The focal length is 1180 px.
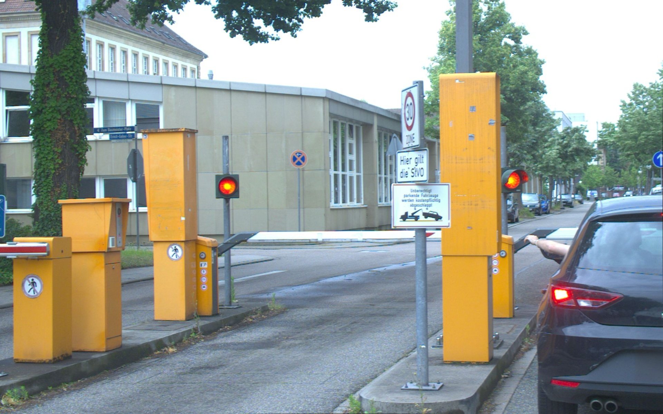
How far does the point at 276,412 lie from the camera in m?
8.06

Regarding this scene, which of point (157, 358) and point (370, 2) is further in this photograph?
point (370, 2)

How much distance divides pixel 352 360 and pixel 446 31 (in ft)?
139

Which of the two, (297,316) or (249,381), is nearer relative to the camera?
(249,381)

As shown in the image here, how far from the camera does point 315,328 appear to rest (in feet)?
42.9

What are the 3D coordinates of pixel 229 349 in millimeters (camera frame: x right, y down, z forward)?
(-971, 1419, 11531)

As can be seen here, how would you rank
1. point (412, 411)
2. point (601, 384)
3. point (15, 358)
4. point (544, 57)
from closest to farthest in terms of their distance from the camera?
point (601, 384), point (412, 411), point (15, 358), point (544, 57)

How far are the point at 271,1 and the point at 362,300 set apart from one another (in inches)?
441

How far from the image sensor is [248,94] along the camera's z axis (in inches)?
1560

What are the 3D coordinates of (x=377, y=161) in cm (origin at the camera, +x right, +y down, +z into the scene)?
(187, -161, 4636)

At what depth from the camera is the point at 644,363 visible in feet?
21.4

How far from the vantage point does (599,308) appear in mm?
6671

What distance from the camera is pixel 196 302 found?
12.8 m

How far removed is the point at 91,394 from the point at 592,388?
4.10m

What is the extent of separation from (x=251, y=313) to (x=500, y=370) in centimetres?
524

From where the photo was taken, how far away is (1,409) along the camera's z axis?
826cm

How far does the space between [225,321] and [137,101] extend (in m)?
28.8

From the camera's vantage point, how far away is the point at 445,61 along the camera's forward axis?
51128mm

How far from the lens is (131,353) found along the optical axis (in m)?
10.5

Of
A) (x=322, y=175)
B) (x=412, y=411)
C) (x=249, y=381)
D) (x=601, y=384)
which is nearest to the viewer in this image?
(x=601, y=384)

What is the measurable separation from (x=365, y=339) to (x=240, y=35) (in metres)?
16.6

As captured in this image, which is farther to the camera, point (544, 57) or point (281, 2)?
point (544, 57)

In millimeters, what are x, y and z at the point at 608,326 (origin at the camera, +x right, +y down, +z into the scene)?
(1542, 680, 6542)
